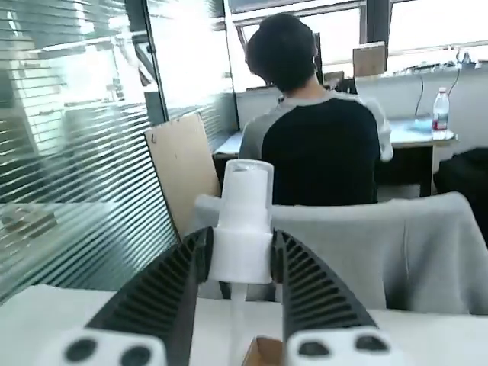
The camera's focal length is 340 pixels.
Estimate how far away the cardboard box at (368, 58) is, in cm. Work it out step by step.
Real size ≈ 19.5 cm
Endpoints: (353, 60), (385, 57)
Apparent size = √((385 − 353)² + (60 − 57)²) = 32 px
Depth = focal length × real size / apparent size = 340 × 19.5 / 32 = 207.2 cm
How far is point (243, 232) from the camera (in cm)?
13.2
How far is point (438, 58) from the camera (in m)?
2.27
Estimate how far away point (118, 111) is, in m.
1.24
